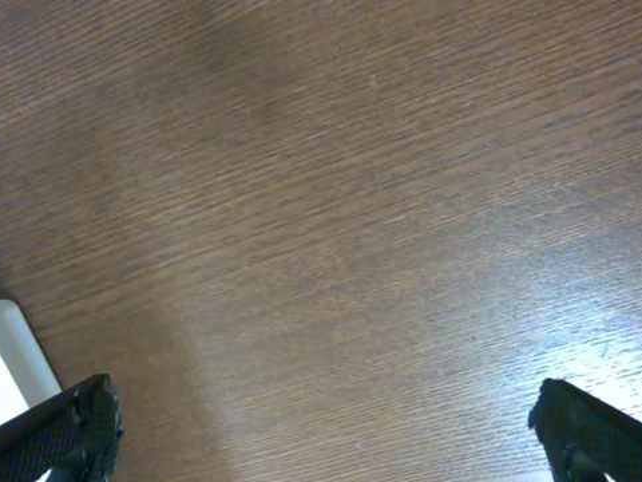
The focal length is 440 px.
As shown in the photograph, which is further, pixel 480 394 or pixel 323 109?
pixel 480 394

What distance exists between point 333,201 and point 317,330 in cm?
6.5

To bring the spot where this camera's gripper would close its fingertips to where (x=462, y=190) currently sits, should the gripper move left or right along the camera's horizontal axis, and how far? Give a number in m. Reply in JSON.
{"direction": "right", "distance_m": 0.063}

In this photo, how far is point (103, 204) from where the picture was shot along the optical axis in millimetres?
216

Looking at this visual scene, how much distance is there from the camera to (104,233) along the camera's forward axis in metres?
0.219

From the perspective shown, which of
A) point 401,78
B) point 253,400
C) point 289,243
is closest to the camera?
point 401,78

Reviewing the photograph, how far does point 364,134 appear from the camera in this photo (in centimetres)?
19.6

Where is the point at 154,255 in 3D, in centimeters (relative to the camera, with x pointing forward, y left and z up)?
(21.9, 8.4, -0.7)

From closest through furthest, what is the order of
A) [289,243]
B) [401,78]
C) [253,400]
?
[401,78] → [289,243] → [253,400]

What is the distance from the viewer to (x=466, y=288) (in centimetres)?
20.6

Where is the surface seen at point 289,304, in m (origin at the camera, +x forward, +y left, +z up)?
(0.217, 0.016, -0.032)

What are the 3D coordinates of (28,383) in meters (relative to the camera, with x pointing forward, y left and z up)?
(0.217, 0.146, -0.071)

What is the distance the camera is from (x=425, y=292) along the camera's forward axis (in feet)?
0.685

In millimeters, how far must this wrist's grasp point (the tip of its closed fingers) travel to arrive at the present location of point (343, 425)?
148

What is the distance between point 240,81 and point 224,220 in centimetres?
6.5

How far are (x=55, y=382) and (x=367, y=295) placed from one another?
176mm

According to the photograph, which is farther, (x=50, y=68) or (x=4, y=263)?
(x=4, y=263)

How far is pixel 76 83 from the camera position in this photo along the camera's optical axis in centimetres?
20.5

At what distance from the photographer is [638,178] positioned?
188 millimetres

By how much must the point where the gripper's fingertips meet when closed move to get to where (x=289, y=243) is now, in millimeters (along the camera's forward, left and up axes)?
(116, 16, 34)

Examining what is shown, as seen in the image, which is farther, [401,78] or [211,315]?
[211,315]

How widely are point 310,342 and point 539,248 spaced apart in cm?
11.8

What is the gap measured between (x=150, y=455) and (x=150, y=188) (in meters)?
0.151

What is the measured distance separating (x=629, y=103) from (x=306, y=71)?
0.140 meters

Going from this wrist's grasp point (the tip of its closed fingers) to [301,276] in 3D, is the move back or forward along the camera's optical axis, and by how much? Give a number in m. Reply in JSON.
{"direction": "forward", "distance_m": 0.118}

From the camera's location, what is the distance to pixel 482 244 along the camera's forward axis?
201mm

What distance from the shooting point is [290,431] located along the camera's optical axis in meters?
0.232
